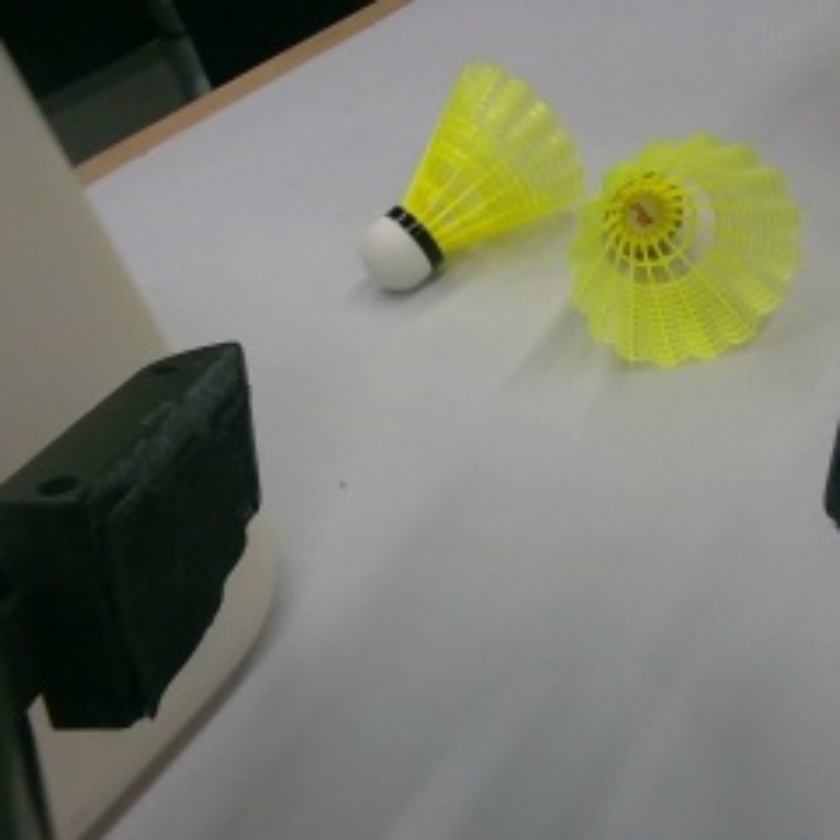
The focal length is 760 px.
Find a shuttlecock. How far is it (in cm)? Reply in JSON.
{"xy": [687, 253], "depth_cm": 22.6}
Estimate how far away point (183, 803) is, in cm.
15.4
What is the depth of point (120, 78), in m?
1.686
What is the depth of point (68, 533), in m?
0.069
